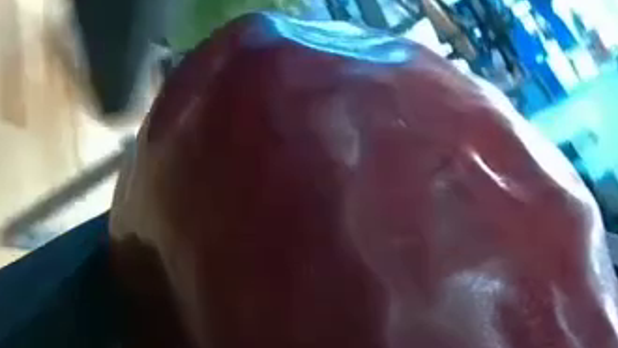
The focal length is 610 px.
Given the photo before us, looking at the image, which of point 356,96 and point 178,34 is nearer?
point 356,96

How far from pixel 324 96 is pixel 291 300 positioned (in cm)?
2.3

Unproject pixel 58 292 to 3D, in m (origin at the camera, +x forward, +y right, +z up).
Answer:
(0.074, -0.030, -0.014)

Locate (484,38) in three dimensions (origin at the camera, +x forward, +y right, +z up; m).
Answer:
(4.013, 1.149, 0.897)

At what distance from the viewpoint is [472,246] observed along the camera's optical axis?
64 mm

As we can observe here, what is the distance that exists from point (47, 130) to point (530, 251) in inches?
19.26

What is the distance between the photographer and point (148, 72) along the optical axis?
0.473 ft

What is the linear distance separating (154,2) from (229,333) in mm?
107

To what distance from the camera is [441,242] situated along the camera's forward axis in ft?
0.207

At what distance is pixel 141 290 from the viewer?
0.249ft

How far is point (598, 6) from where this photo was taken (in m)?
3.812

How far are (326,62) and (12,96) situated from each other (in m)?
0.469

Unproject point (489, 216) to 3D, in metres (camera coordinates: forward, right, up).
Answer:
(0.066, 0.019, -0.004)

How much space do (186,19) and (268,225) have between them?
0.413 m

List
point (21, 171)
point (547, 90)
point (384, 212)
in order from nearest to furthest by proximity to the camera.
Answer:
1. point (384, 212)
2. point (21, 171)
3. point (547, 90)

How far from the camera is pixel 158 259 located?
7.1cm

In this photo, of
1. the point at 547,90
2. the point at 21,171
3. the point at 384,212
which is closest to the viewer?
the point at 384,212

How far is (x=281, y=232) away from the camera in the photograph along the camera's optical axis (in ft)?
0.208

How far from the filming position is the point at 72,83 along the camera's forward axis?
0.542 meters

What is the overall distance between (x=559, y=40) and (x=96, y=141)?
3.884 m

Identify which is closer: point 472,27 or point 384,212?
point 384,212

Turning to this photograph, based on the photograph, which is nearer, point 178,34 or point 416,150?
point 416,150

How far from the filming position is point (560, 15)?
3.876 m
